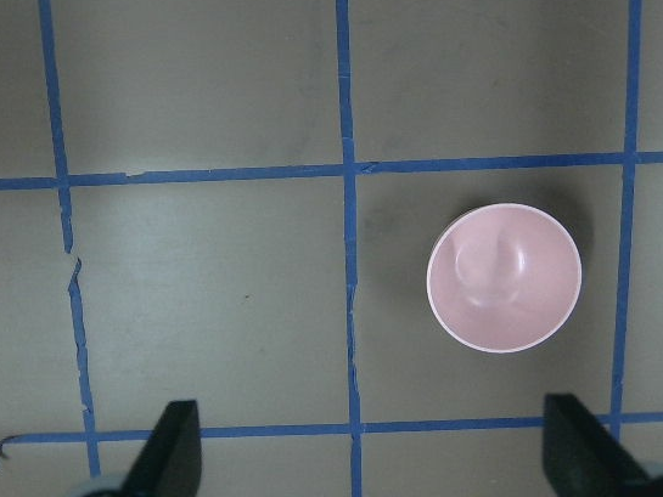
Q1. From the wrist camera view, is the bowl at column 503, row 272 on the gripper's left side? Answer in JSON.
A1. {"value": false}

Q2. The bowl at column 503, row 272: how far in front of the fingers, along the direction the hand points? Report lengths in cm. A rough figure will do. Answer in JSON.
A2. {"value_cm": 32}

